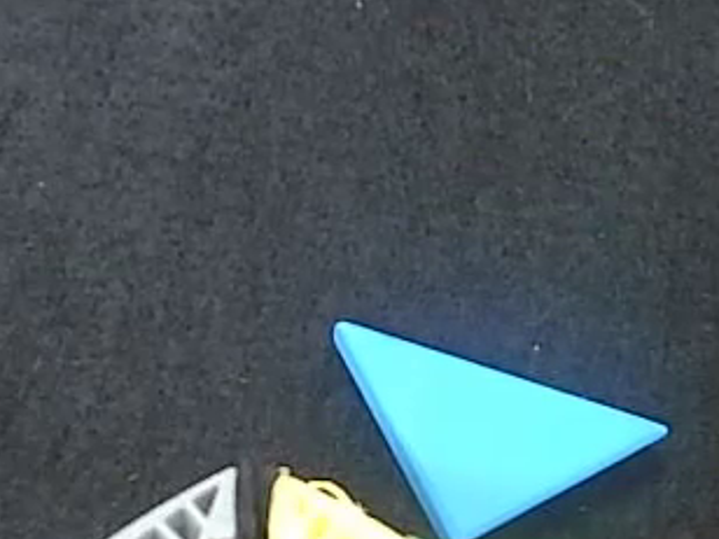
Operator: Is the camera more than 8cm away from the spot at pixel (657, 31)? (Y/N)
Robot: Y.
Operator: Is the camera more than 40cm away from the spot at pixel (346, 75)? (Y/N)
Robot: N.
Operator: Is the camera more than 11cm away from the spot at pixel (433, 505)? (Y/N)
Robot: Y.
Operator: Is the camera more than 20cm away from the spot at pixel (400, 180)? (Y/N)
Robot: N.
